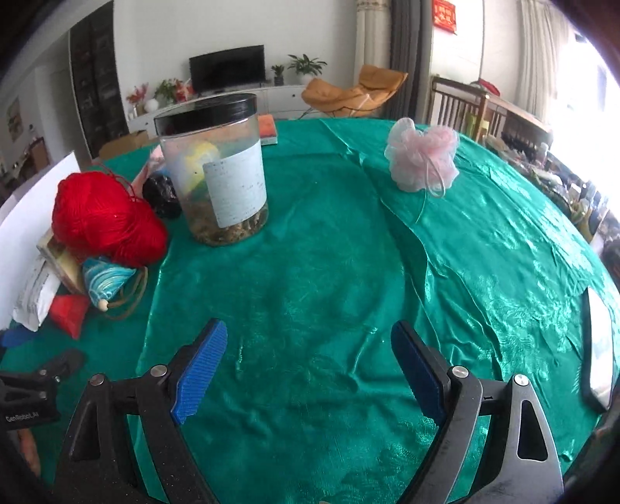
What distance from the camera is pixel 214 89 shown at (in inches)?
83.99

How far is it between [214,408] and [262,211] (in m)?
0.17

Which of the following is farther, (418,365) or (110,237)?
(110,237)

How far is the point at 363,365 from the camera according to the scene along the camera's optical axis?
136 millimetres

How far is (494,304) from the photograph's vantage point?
158mm

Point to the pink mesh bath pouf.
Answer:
[422,158]

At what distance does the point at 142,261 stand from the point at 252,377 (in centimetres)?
13.9

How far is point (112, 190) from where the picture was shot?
0.401 ft

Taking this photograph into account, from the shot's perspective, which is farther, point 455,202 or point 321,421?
point 455,202

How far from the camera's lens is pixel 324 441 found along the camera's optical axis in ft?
0.34

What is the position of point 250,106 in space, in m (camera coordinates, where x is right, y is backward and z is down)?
(-0.043, -0.150, -0.113)

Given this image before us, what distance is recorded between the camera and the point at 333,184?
0.28 metres

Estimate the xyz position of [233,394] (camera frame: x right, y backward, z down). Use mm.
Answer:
(-45, -122, 83)

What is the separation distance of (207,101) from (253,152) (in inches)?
2.40

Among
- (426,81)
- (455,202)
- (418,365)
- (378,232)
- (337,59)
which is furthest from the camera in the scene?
(337,59)

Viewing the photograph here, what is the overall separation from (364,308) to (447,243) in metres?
0.12

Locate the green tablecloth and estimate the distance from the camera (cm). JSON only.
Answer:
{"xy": [310, 271], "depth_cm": 18.9}

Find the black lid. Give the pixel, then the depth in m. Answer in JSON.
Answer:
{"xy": [210, 114], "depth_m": 0.130}

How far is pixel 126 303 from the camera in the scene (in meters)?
0.16

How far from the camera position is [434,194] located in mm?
255
